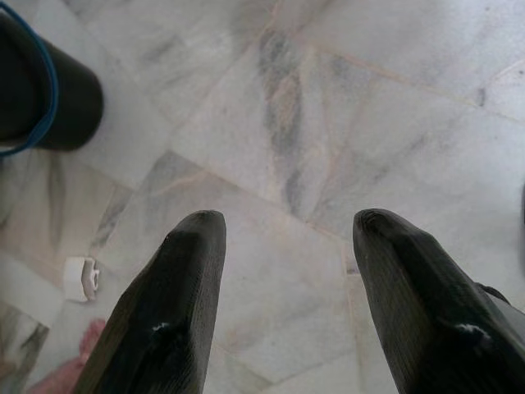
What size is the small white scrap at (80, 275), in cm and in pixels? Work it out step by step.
True size: about 10.9 cm
Opposite edges: (77, 302), (83, 257)
Apparent size = sqrt((83 - 77)^2 + (302 - 257)^2) = 45 px
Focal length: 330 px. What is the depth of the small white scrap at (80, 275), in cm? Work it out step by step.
Depth = focal length * true size / apparent size = 330 * 10.9 / 45 = 79.9 cm
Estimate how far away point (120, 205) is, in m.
0.79
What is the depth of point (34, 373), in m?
0.86
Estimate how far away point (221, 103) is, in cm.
71.1
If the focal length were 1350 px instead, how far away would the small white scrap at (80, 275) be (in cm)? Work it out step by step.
Depth = focal length * true size / apparent size = 1350 * 10.9 / 45 = 327.0 cm
